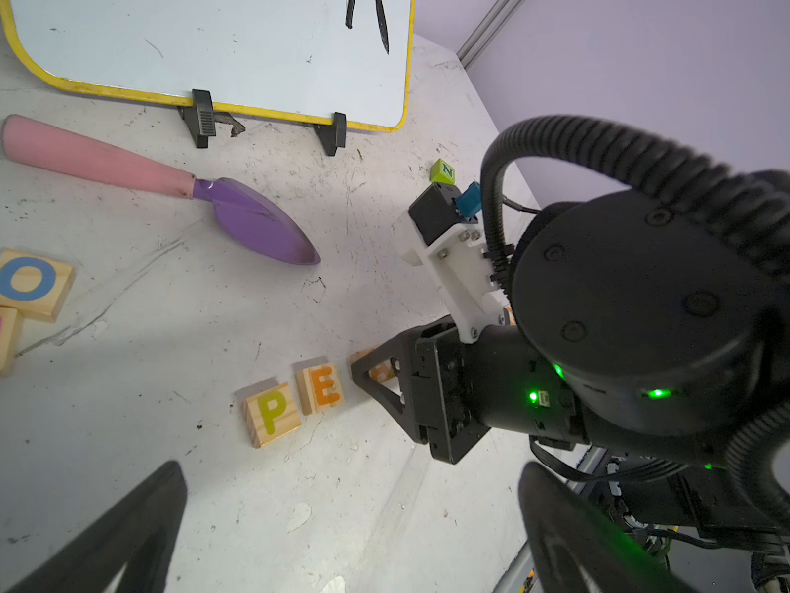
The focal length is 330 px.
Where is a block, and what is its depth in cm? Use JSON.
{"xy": [30, 280], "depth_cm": 17.6}
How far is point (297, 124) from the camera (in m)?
0.362
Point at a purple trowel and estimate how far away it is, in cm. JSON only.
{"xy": [40, 145], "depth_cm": 19.7}
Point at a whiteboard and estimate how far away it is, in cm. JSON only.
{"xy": [277, 58], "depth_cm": 29.7}
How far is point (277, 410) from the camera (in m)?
0.220
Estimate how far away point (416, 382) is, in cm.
19.4
